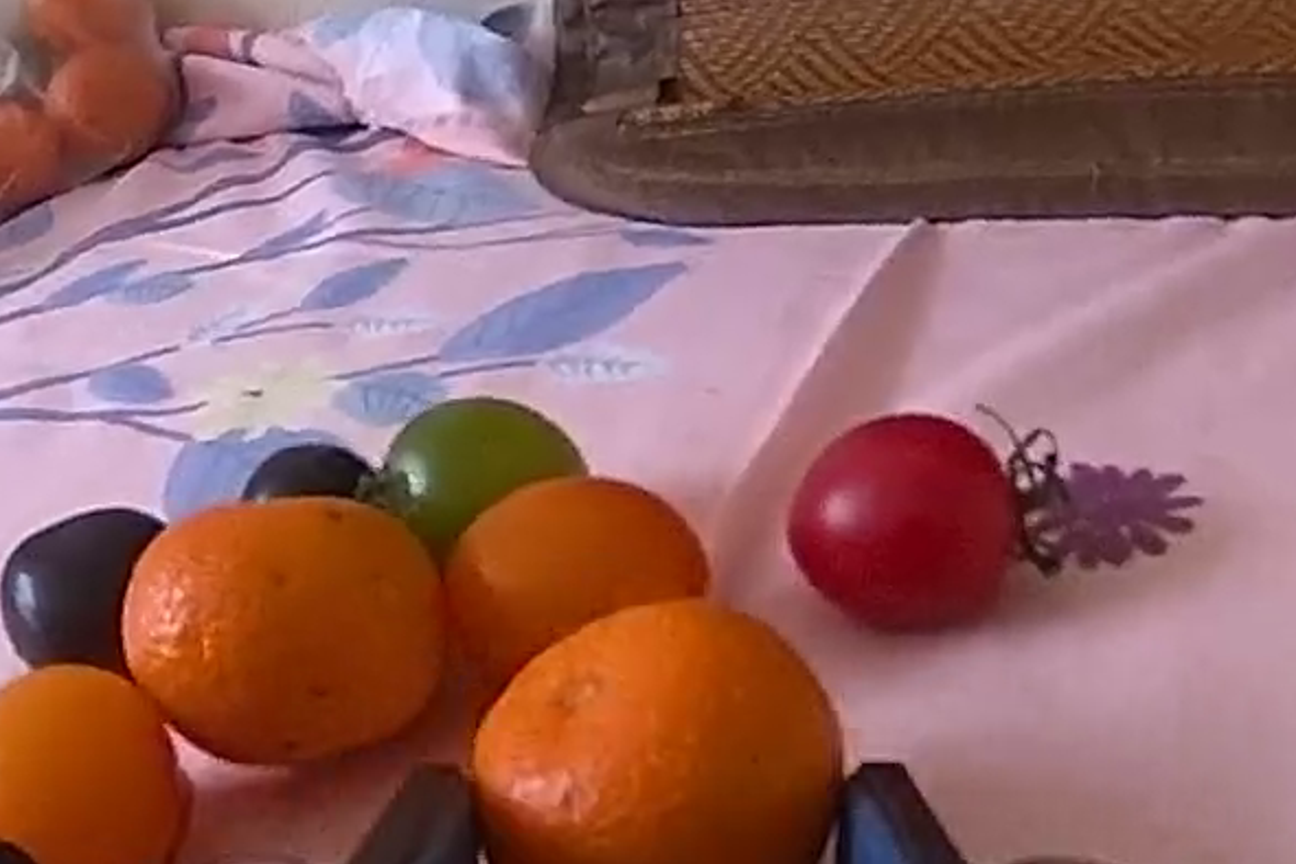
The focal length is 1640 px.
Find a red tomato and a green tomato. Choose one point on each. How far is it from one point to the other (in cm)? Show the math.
Red tomato: at (900, 527), depth ≈ 20.0 cm
Green tomato: at (472, 448), depth ≈ 22.2 cm
Offset across the image ≈ 5.6 cm
Depth offset = 22.2 - 20.0 = 2.2 cm
Straight-line distance = √(offset across the image² + depth offset²) = √(5.6² + 2.2²) = 6.0 cm
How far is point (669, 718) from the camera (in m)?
0.132
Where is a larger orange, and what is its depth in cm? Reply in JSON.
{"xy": [656, 775], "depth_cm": 13.0}
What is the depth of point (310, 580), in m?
0.189
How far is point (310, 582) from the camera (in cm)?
18.9
